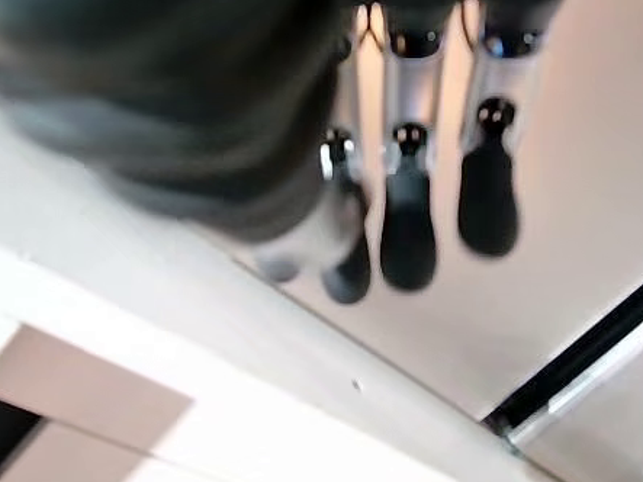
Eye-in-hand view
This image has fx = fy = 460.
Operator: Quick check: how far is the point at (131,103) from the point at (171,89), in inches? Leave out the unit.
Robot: 0.2
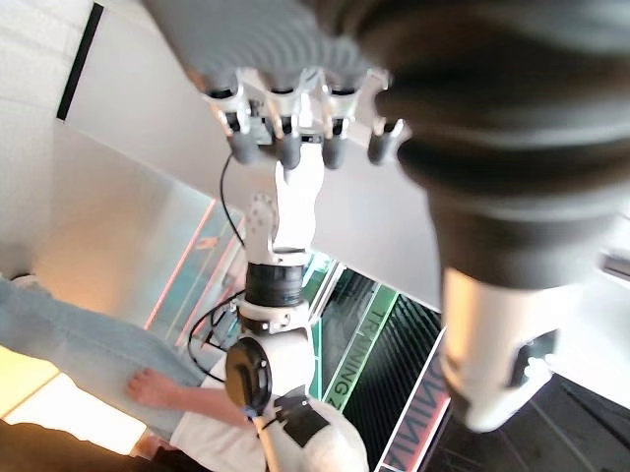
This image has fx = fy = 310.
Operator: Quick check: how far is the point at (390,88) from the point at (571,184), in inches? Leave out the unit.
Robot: 1.6
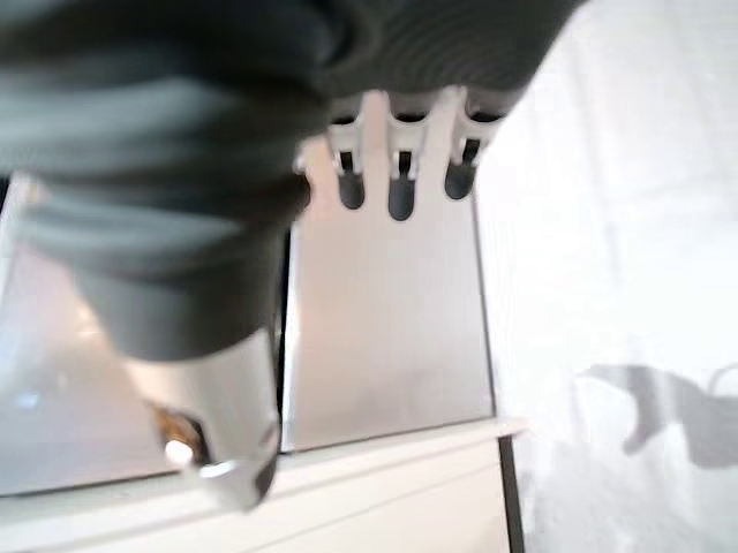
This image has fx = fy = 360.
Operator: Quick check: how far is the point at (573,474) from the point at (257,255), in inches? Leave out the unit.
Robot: 36.3
